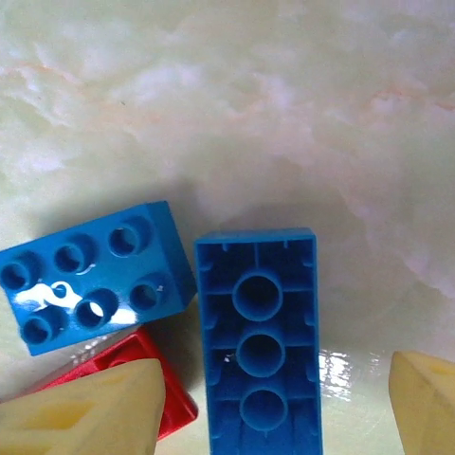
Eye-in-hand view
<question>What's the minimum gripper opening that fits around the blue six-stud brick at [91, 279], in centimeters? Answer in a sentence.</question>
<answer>To fit around the blue six-stud brick at [91, 279], the fingers should spread 3.1 centimeters.</answer>
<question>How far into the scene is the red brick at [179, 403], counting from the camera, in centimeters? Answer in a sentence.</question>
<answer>In camera coordinates, the red brick at [179, 403] has a depth of 11.0 centimeters.</answer>
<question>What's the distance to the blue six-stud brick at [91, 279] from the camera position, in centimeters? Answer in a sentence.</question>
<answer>From where the picture was taken, the blue six-stud brick at [91, 279] is about 10.2 centimeters away.</answer>
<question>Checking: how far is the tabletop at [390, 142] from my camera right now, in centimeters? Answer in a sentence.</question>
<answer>In this image, the depth of the tabletop at [390, 142] is roughly 11.4 centimeters.</answer>
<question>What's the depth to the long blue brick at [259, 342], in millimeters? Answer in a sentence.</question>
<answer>The long blue brick at [259, 342] has a depth from the camera of 103 millimeters.</answer>
